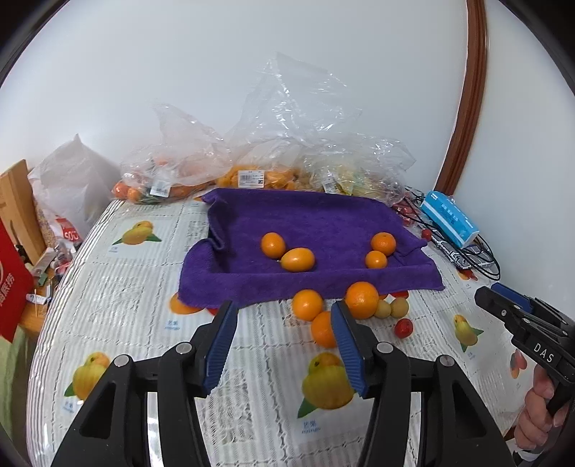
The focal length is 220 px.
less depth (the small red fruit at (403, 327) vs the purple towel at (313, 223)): small red fruit
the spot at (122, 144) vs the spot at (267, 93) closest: spot at (267, 93)
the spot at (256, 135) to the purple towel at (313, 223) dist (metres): 0.178
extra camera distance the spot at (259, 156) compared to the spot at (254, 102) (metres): 0.094
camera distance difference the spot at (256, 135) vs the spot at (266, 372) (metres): 0.107
